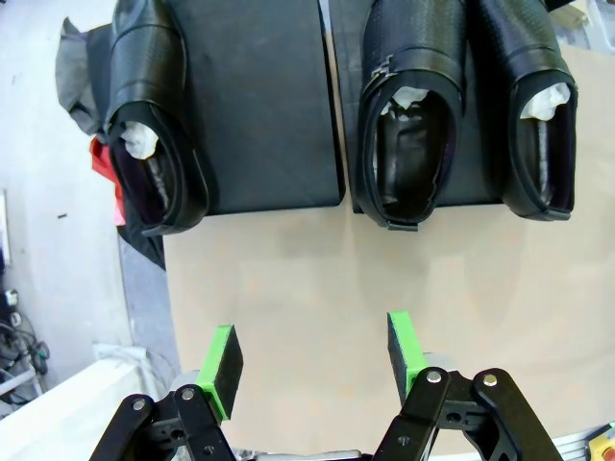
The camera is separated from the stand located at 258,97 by 325 mm.
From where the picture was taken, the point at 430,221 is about 399 mm away.
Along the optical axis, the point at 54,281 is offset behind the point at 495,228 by 1240 mm.
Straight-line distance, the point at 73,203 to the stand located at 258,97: 1696 mm.
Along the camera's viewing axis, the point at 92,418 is 1159 mm out.
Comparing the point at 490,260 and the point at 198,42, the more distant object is the point at 490,260.
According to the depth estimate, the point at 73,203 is 1531 mm from the camera.
